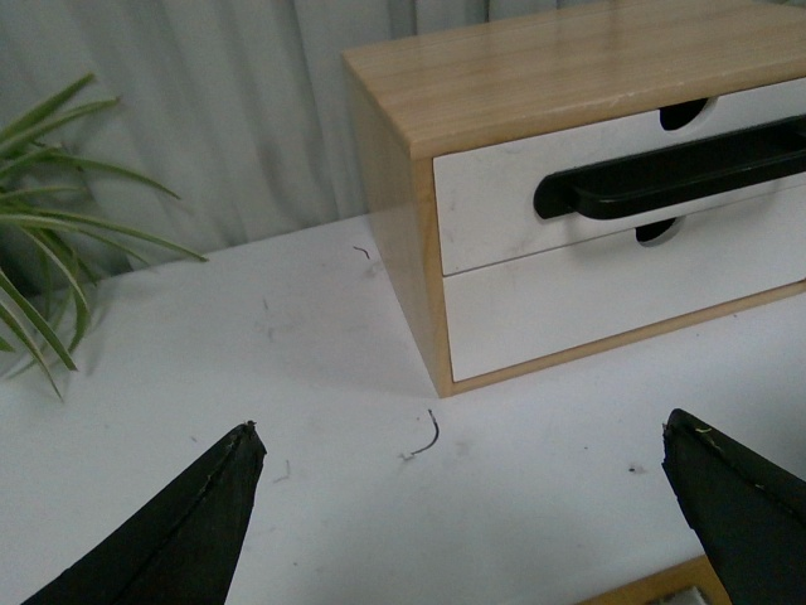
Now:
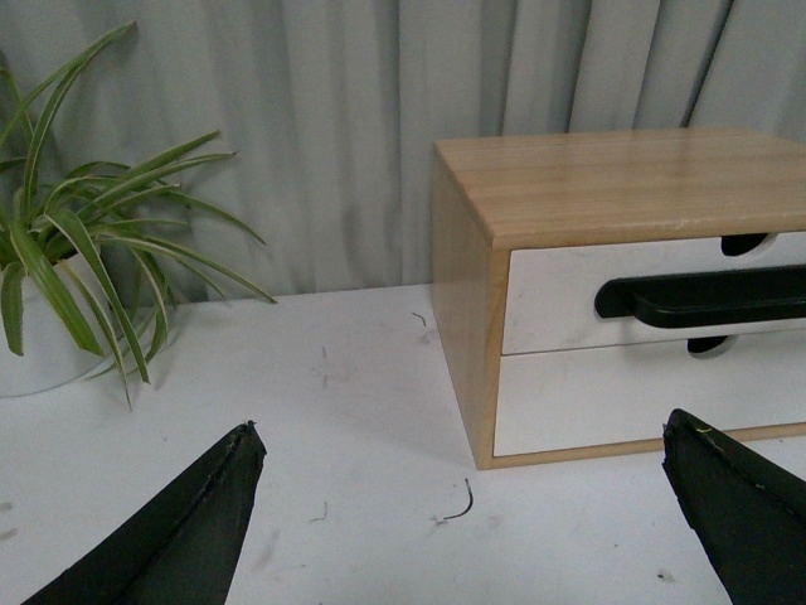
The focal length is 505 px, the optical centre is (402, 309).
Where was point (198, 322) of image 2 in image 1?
[124, 295]
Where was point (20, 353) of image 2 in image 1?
out of view
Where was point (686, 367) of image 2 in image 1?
[638, 258]
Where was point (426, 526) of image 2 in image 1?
[394, 465]
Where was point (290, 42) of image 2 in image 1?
out of view
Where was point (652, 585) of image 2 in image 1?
[625, 480]
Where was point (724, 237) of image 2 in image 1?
[663, 109]
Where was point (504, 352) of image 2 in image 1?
[445, 272]
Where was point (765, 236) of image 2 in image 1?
[705, 102]
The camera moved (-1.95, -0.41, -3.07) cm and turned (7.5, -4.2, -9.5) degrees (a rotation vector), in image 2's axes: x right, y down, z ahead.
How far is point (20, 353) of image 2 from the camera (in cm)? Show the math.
In image 1: out of view, so can't triangulate
Depth by eye ≈ 44.6 cm
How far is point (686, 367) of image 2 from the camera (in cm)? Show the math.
In image 1: (638, 258)
Lens distortion: small
Without the rotation = (638, 258) rotated by (-7.5, 4.2, 9.5) degrees = (685, 368)
Parallax in x = 685 - 686 = -1 px, too small to triangulate
Depth by eye ≈ 37.2 cm
